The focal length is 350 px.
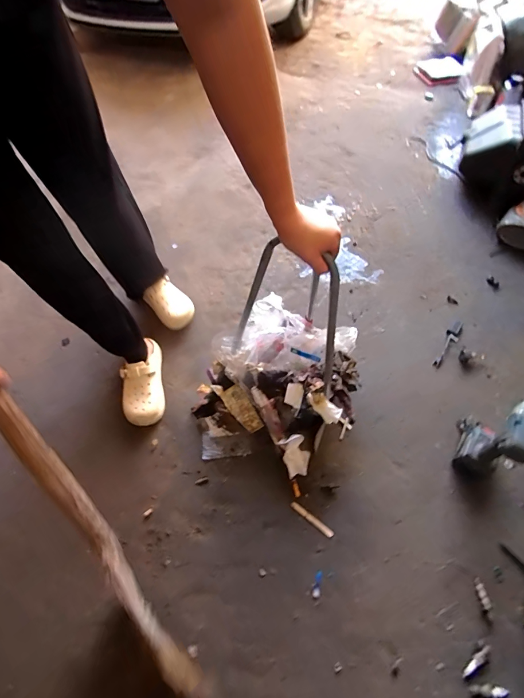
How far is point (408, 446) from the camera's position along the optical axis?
87.2 cm

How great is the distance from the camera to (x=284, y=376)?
0.81 metres

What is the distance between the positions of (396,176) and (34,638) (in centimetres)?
175.2

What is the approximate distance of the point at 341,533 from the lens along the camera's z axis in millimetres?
791

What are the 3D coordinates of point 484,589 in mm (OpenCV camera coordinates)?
(458, 496, 726)

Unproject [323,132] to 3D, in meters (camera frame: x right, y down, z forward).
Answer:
(0.278, -0.978, 1.587)

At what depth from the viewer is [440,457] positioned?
840mm

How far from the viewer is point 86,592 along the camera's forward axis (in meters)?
0.75

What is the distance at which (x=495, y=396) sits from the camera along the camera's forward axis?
92.2 cm

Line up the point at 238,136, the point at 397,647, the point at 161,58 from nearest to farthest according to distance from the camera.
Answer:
the point at 238,136, the point at 397,647, the point at 161,58

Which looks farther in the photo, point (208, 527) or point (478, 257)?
point (478, 257)

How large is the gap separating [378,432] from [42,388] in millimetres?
916

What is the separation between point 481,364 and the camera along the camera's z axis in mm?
960

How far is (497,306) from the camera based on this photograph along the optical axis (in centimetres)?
104.3

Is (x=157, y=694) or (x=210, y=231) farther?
(x=210, y=231)

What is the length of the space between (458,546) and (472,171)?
1.22 meters

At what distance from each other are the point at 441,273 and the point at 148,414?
97.9 centimetres

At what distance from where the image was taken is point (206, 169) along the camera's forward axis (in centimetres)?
143.7

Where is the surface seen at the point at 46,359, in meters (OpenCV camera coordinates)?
(-0.625, 0.029, 1.020)

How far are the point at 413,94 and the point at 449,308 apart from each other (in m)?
1.25

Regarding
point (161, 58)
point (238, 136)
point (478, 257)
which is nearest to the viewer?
point (238, 136)

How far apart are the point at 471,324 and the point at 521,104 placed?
851mm
